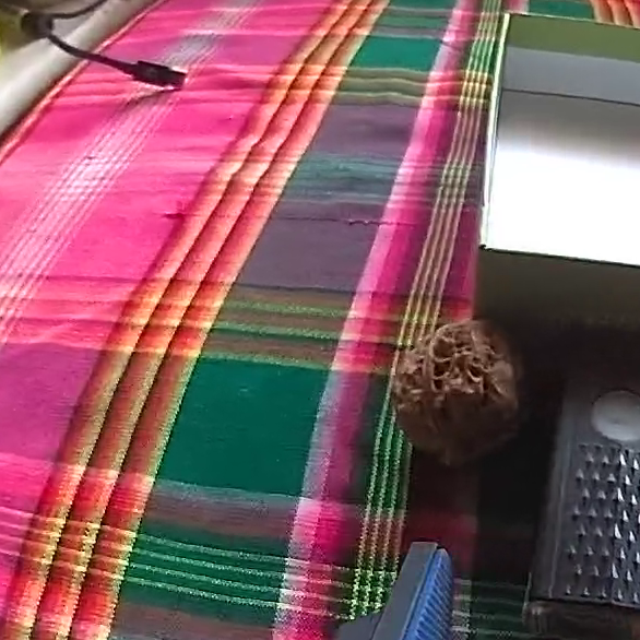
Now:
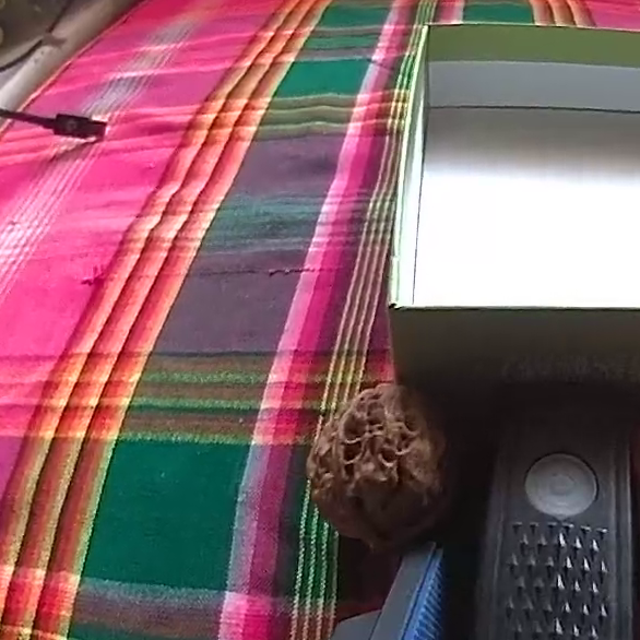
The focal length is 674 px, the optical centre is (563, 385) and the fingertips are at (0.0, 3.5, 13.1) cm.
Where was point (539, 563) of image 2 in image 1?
[601, 478]
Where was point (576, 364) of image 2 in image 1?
[639, 317]
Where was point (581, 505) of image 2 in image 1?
[639, 433]
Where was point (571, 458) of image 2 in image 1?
[631, 394]
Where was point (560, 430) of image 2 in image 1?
[621, 373]
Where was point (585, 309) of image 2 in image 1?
out of view
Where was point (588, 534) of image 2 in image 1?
out of view
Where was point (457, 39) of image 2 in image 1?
[532, 29]
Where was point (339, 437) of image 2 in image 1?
[428, 358]
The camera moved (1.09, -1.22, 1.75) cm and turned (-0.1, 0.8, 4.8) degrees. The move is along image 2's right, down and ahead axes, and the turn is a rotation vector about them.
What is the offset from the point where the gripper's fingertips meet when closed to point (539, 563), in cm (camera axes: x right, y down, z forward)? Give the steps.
Match in image 1: (601, 478)
Lens distortion: small
Corrected for the turn = (601, 478) rotated by (0.1, -0.8, -4.8) degrees = (599, 474)
Parallax in y = 474 − 563 = -89 px
Pixels from centre = 474 − 385 = 89 px
Depth = (focal length × move down − pixels from centre × move ahead) ÷ parallax = (674 × (-1.22) − 89 × 1.75) ÷ (-89) = (-822.28 − 155.75) ÷ (-89) = -978.03 ÷ (-89) = 11.0 cm
Right of the camera = (x − centre x) × depth ÷ focal length = (539 − 563) × 11.0 ÷ 674 = -0.4 cm
Down from the camera = (y − centre y) × depth ÷ focal length = (563 − 385) × 11.0 ÷ 674 = 2.9 cm
From the fingertips = (right, down, depth) − fingertips = (-0.4, 2.9, 11.0) − (0.0, 3.5, 13.1) = (-0.4, -0.6, -2.1) cm
Between the fingers? maybe
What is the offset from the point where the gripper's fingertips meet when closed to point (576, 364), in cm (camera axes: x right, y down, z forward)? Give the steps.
Match in image 1: (639, 317)
Lens distortion: small
Corrected for the turn = (639, 317) rotated by (0.1, -0.8, -4.8) degrees = (624, 310)
Parallax in y = 310 − 364 = -54 px
Pixels from centre = 310 − 385 = -75 px
Depth = (focal length × move down − pixels from centre × move ahead) ÷ parallax = (674 × (-1.22) − (-75) × 1.75) ÷ (-54) = (-822.28 − (-131.25)) ÷ (-54) = -691.03 ÷ (-54) = 12.8 cm
Right of the camera = (x − centre x) × depth ÷ focal length = (576 − 563) × 12.8 ÷ 674 = 0.2 cm
Down from the camera = (y − centre y) × depth ÷ focal length = (364 − 385) × 12.8 ÷ 674 = -0.4 cm
From the fingertips = (right, down, depth) − fingertips = (0.2, -0.4, 12.8) − (0.0, 3.5, 13.1) = (0.2, -3.9, -0.3) cm
Between the fingers? no
